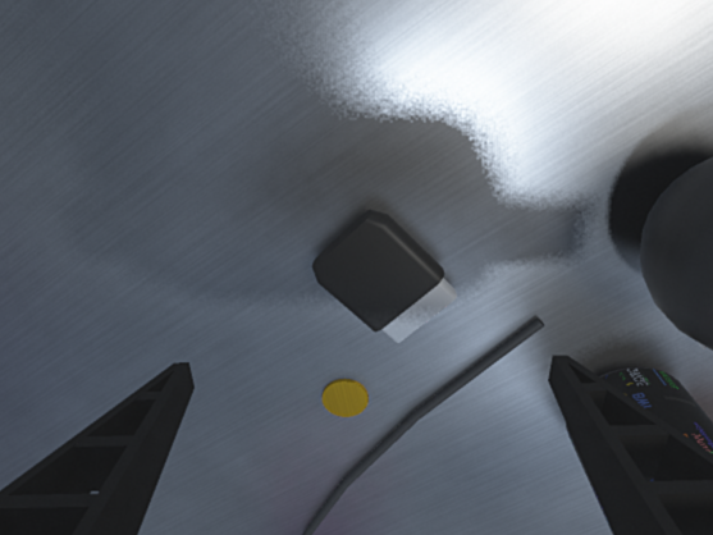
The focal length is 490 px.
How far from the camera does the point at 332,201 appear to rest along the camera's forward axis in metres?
0.182

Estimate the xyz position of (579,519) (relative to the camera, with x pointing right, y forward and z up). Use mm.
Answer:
(116, 256, -130)

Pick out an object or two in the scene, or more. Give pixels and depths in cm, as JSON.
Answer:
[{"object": "coin", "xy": [344, 397], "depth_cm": 22.2}, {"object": "plug", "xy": [383, 275], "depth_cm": 18.3}]

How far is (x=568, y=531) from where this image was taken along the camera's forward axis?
26.0 cm

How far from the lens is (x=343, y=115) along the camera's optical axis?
0.548 ft

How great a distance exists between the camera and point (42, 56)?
16.3 cm

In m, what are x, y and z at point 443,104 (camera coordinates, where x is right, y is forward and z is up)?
(0.030, 0.164, 0.055)

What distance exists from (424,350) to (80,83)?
162 millimetres

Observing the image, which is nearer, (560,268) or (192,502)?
(560,268)

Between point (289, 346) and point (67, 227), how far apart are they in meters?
0.098

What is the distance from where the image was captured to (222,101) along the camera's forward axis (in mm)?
167

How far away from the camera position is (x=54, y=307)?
209 mm

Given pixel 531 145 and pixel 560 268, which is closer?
pixel 531 145

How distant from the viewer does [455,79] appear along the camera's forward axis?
0.160 meters

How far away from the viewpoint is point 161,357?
0.219 m

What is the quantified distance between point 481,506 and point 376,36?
0.746ft

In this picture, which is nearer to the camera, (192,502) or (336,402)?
(336,402)

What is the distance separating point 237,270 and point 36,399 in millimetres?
121
